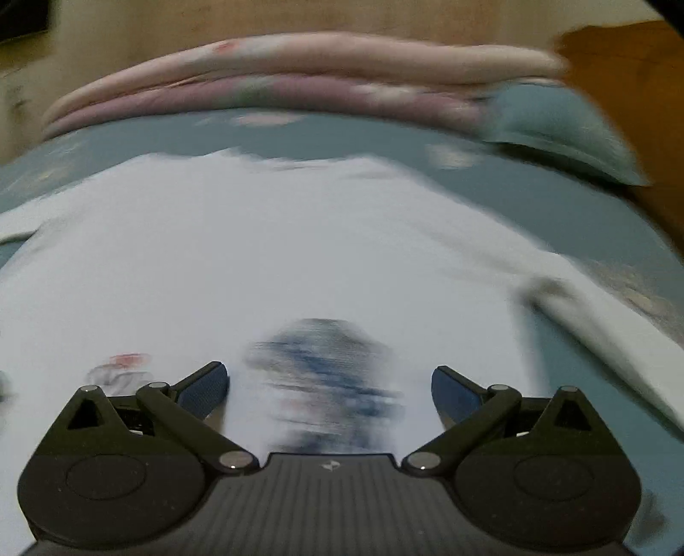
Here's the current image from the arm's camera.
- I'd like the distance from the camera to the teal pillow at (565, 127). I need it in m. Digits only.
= 0.453
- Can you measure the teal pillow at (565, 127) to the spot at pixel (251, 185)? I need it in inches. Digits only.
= 24.7
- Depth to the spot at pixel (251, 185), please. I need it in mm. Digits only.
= 350
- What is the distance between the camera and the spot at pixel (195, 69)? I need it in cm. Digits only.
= 69.4
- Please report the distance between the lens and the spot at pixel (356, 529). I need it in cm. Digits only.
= 4.1
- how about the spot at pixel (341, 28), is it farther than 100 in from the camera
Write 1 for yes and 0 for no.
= 0
